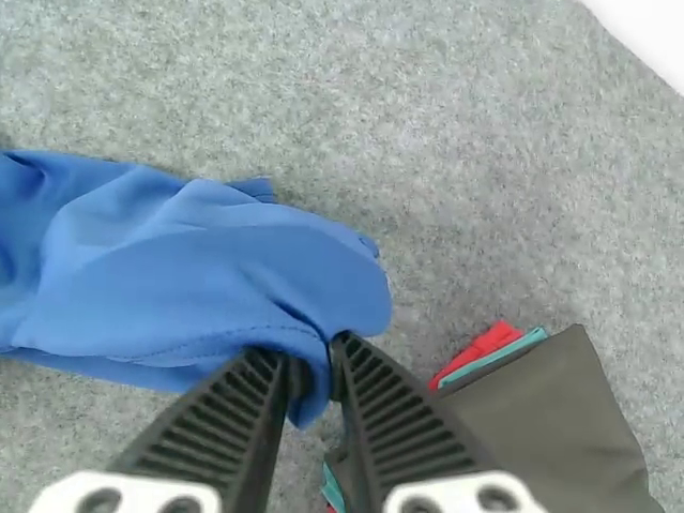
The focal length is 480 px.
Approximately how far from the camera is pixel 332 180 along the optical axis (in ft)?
1.007

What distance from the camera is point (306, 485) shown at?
0.301 meters

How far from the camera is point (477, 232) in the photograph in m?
0.332

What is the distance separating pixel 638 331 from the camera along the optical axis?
1.201ft

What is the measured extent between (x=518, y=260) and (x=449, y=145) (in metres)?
0.096

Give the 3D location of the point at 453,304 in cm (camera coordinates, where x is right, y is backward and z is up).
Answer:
(7.6, -32.7, -3.3)

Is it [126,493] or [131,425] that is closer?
[126,493]

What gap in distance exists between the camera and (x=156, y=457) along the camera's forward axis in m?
0.082

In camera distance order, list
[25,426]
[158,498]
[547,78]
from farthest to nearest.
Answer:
1. [547,78]
2. [25,426]
3. [158,498]

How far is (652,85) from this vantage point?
1.221 ft

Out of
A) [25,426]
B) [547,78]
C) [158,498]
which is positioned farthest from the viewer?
[547,78]

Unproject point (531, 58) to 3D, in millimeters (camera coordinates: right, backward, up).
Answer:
(136, -345, 142)

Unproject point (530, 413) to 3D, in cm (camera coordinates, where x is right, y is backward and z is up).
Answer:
(10.3, -26.2, -8.6)

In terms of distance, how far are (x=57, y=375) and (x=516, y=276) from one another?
29.3cm

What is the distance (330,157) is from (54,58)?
16.2 centimetres

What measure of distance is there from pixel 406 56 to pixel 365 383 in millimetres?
270

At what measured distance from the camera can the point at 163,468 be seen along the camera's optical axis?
80 mm

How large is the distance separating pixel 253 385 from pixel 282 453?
0.693 feet

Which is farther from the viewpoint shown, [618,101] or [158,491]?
[618,101]

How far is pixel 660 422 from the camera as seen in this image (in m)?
0.371

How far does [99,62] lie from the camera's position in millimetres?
274

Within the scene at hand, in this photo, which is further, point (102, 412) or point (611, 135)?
point (611, 135)
